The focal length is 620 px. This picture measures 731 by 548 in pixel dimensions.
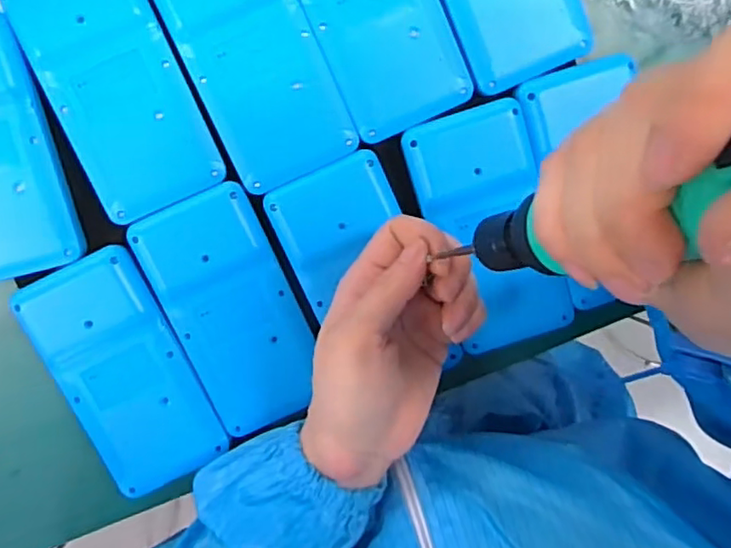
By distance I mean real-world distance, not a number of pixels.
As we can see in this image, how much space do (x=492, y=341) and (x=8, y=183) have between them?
0.285m

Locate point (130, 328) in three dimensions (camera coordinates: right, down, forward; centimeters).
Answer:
(-13.3, 3.1, 35.2)

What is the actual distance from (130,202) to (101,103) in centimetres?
5.4

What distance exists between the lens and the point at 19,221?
1.119 ft

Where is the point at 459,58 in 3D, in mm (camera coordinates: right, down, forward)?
(52, -121, 348)

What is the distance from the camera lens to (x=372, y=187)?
0.351 metres

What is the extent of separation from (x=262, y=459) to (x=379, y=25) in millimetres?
239

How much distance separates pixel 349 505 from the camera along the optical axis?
1.023 ft

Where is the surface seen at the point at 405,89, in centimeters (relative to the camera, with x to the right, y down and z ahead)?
(2.2, -10.3, 34.9)

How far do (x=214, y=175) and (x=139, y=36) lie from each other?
0.269ft

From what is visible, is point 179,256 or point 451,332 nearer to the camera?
point 451,332

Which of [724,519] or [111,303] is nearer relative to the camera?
[724,519]

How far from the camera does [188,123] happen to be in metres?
0.342

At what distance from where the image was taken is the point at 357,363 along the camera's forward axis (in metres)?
0.281

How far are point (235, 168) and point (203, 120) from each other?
0.031 metres

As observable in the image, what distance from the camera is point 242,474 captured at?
31.1 cm

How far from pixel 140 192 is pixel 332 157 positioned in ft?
0.355

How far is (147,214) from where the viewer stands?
1.140ft

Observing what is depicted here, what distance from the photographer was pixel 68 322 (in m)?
0.348

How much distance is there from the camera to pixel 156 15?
332 mm
